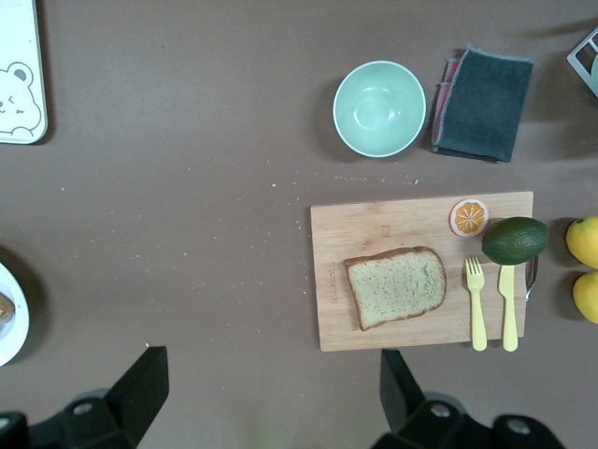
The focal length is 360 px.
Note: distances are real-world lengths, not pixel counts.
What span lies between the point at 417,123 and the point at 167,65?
35.7cm

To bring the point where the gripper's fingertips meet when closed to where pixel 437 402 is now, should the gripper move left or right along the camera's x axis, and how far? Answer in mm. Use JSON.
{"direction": "right", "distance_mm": 52}

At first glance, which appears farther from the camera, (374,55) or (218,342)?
(218,342)

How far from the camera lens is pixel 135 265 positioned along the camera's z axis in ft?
1.87

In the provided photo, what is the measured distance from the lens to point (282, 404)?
62.1 cm

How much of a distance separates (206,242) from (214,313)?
119mm

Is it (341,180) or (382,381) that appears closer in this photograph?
(382,381)

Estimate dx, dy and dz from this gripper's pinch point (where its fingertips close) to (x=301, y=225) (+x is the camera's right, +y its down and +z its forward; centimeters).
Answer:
(1.1, -6.0, 39.3)

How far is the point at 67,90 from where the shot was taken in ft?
1.70

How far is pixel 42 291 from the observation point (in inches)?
22.86

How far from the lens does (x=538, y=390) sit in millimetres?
612

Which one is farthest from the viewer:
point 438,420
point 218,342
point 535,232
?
point 218,342

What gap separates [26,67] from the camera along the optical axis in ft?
1.66

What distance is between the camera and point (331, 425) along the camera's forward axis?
62.8 centimetres

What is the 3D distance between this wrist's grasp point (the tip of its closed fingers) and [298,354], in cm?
46.4

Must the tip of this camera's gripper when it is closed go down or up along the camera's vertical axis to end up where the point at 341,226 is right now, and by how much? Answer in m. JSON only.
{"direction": "up", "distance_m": 0.058}

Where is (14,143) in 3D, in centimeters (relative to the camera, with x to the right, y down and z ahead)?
(-42.7, -12.2, 53.3)

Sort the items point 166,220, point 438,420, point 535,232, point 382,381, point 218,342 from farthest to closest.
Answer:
1. point 218,342
2. point 166,220
3. point 535,232
4. point 382,381
5. point 438,420

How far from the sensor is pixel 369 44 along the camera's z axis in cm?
50.2

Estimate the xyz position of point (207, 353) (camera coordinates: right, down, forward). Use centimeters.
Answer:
(-15.6, 21.2, 60.1)

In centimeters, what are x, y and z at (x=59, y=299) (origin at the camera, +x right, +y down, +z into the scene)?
(-39.4, 12.0, 58.3)

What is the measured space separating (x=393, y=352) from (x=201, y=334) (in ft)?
1.69

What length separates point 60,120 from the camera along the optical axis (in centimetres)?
52.6

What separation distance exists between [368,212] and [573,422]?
0.53 metres

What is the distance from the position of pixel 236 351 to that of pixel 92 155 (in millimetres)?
380

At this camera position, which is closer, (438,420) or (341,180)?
(438,420)

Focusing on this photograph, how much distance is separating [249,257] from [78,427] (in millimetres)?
470
